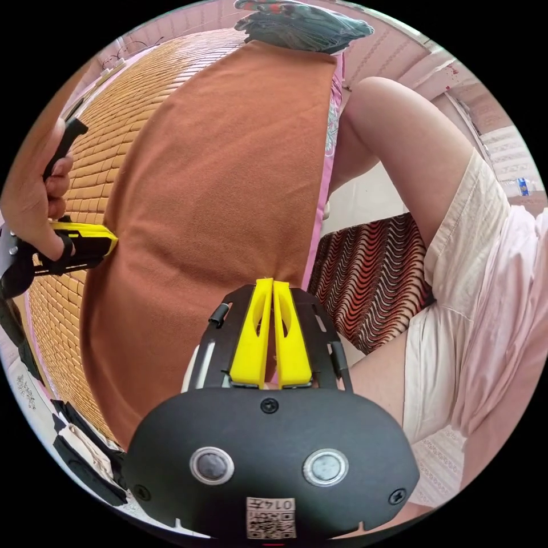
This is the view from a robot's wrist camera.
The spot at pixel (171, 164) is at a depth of 13cm.
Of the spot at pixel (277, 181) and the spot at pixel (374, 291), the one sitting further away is the spot at pixel (374, 291).
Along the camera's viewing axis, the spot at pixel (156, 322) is 15cm out.
